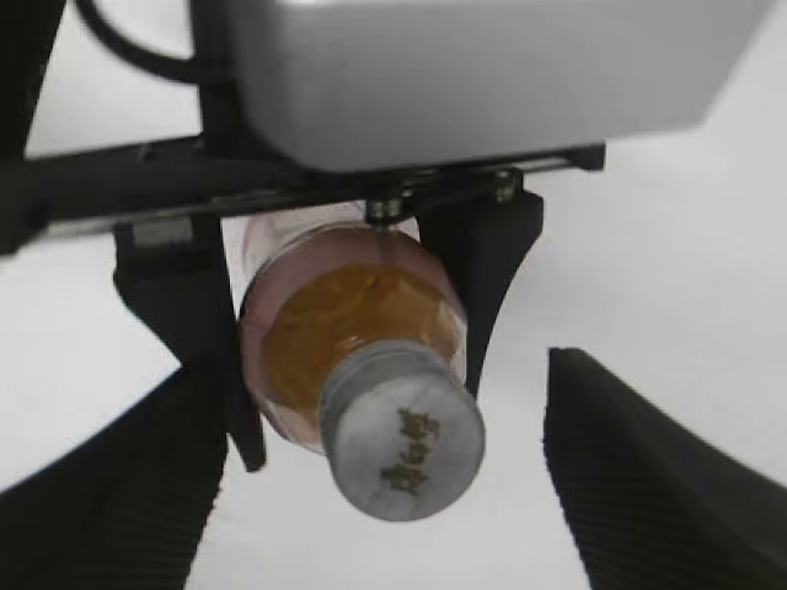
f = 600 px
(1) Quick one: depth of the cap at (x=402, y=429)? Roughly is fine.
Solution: The camera is 11 cm from the cap at (x=402, y=429).
